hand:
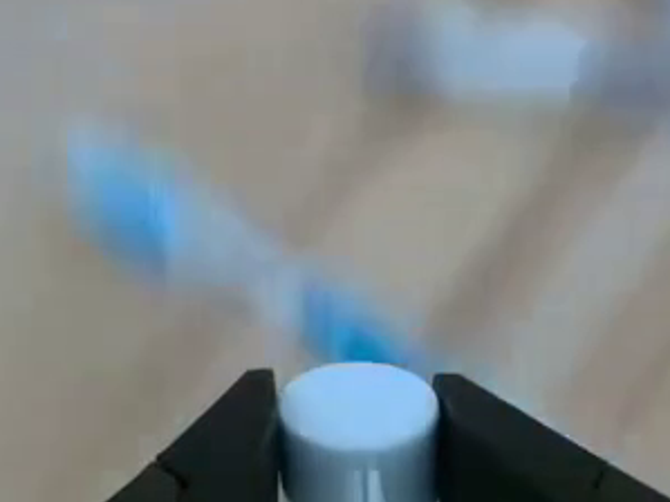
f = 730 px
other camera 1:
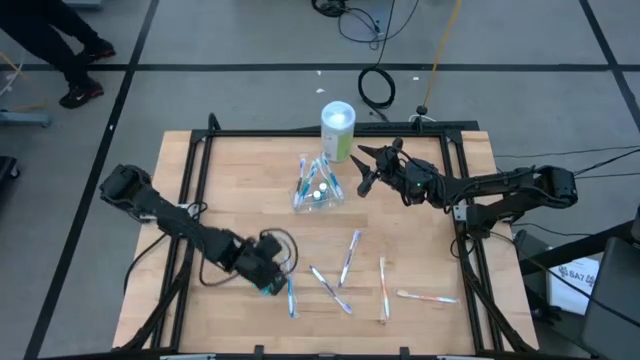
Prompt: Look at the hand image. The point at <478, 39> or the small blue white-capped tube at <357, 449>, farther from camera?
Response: the point at <478, 39>

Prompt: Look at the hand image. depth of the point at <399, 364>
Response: 0.195 m

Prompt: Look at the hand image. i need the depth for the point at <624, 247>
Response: 0.224 m

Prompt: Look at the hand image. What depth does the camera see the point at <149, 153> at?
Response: 0.172 m

